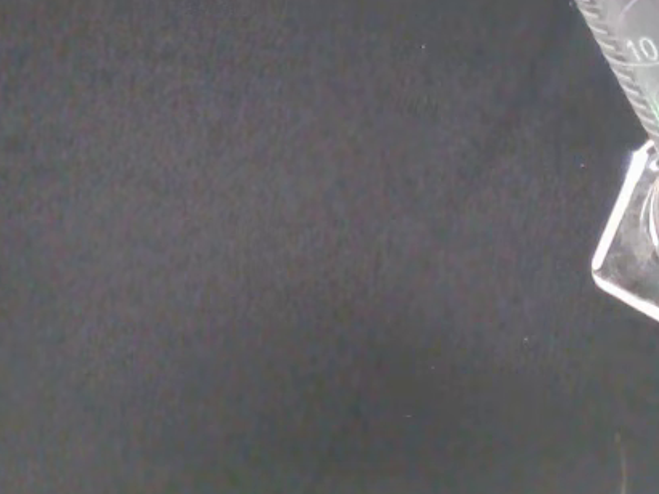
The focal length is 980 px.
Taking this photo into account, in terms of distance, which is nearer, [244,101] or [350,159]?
[244,101]

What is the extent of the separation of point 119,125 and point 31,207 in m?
0.040

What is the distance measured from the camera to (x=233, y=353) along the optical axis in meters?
0.364

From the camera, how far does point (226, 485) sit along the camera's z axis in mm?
394

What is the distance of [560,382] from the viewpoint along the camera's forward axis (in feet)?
1.368

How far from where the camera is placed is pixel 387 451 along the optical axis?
409 mm

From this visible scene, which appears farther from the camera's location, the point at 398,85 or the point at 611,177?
the point at 611,177

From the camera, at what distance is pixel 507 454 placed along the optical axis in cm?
42.9

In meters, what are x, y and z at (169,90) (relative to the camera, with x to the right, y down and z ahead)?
(-0.051, -0.049, 0.305)

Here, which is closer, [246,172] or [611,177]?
[246,172]

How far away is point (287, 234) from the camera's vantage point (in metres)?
0.344

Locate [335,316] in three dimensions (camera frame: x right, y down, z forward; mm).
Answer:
(2, 26, 368)

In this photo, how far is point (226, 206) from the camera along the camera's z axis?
13.06 inches

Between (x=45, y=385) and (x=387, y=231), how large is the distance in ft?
0.438

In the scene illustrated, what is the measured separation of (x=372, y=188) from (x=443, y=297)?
59 millimetres

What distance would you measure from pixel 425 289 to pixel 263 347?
0.065 meters

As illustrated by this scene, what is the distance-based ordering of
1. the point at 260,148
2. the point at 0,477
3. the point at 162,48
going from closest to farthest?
the point at 162,48 → the point at 260,148 → the point at 0,477

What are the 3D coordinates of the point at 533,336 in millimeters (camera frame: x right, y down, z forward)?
(81, 35, 399)

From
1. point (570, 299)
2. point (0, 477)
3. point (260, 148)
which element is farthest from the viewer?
point (570, 299)

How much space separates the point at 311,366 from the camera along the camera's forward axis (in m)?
0.377

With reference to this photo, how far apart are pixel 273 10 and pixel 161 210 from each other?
7.7 cm

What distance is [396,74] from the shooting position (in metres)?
0.324
